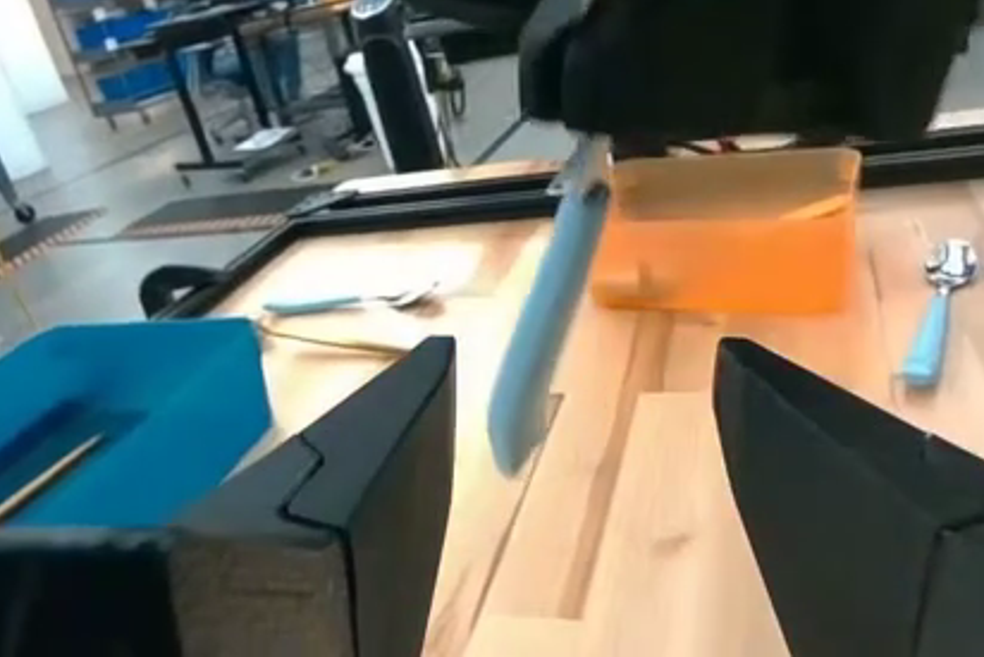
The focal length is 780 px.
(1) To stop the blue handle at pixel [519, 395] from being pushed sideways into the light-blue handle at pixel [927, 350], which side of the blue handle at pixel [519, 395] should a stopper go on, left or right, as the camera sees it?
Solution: Right.
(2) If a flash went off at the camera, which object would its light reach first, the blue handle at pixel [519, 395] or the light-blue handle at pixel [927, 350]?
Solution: The blue handle.
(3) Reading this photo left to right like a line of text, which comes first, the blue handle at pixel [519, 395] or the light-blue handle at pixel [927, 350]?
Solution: The blue handle.
